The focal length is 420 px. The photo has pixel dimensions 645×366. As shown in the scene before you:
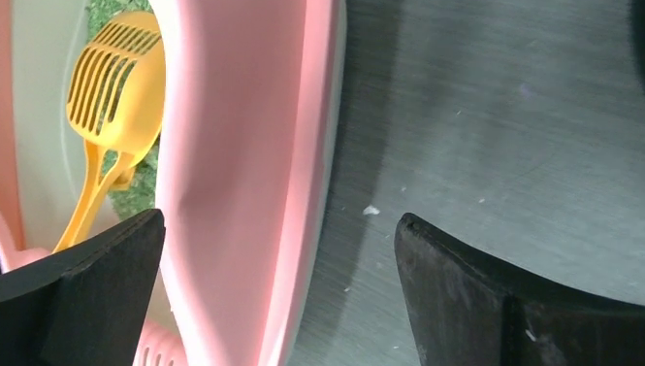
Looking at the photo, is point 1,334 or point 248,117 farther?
point 248,117

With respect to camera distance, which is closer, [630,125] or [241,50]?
[241,50]

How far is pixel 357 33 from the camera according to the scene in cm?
25.8

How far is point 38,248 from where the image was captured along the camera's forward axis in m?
0.33

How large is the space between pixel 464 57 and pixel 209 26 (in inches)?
5.73

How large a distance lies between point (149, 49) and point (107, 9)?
3.73 inches

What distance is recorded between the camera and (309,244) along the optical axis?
21.0 cm

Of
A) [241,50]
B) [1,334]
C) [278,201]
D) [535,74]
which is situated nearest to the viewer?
[1,334]

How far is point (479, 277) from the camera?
91 mm

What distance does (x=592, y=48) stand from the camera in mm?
207

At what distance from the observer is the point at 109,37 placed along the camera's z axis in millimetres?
288

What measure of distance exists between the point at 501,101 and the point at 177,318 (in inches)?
7.75

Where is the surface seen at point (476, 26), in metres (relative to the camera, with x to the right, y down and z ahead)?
(0.081, -0.083, 0.228)

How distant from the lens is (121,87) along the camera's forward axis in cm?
26.7

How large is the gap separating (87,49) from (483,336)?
319mm

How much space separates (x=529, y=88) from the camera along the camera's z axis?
0.731 feet

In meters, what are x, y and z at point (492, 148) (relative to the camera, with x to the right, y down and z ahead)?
(0.092, -0.019, 0.238)

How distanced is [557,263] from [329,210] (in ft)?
0.45

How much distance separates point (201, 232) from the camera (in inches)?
6.71

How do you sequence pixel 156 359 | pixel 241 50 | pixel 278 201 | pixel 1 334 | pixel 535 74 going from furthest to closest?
pixel 156 359
pixel 535 74
pixel 278 201
pixel 241 50
pixel 1 334

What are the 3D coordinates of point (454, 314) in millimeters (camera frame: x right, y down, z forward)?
(31, 31, 102)

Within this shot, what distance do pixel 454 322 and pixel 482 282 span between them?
19 millimetres
